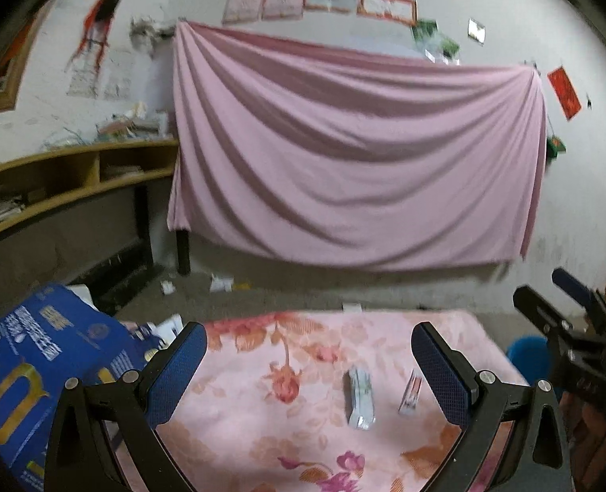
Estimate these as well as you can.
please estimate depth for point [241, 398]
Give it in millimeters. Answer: The camera is 163 mm from point [241, 398].
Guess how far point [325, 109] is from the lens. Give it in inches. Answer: Its depth is about 33.2 in.
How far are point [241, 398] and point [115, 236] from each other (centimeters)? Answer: ~120.2 cm
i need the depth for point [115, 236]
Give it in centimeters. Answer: It's 95.3 cm away.
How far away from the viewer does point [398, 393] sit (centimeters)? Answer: I'd say 18.9 cm.
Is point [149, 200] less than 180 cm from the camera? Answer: yes
